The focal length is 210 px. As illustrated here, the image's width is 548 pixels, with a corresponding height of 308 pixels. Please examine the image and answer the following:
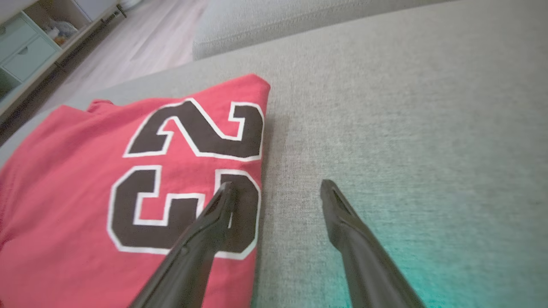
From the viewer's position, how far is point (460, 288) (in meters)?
0.079

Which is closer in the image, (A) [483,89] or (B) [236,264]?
(B) [236,264]

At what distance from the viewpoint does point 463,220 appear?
0.090 meters

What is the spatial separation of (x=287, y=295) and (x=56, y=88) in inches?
97.25

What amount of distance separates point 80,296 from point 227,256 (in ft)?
0.266

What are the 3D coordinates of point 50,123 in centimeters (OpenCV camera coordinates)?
(-18.4, -3.9, 16.6)

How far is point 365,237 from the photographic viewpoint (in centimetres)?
7.2

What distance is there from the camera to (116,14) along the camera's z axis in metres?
2.288

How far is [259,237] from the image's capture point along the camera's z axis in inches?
4.38

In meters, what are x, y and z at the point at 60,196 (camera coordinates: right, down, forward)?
(-0.136, 0.016, 0.130)

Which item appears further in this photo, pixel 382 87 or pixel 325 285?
pixel 382 87

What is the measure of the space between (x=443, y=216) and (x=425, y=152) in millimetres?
35

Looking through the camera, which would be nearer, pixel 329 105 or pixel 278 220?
pixel 278 220

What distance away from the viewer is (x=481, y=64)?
133mm

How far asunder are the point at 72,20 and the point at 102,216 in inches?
114.58

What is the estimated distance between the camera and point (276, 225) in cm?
11.2

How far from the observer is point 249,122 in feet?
0.404
